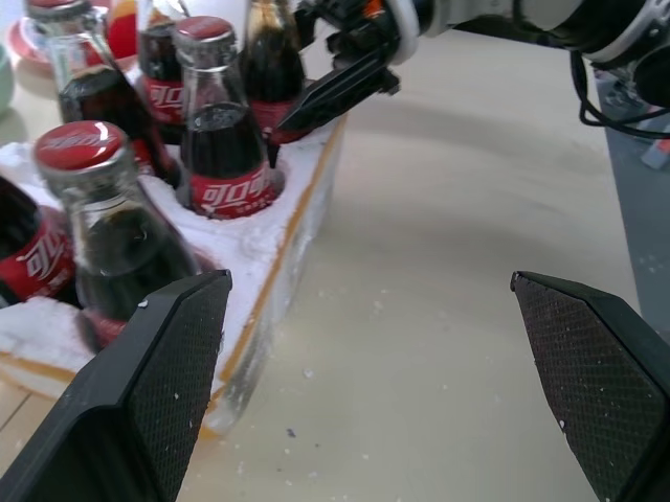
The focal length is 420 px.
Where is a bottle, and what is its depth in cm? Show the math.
Pixel: (96, 91)
Edges: (62, 116), (127, 80)
Apparent size = √((127 − 62)² + (116 − 80)²) = 74 px
Physical size ≈ 4.0 cm
Depth = focal length × physical size ÷ apparent size = 420 × 4.0 ÷ 74 = 22.7 cm
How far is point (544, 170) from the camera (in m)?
0.428
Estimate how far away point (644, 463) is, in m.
0.061
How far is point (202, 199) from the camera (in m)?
0.230
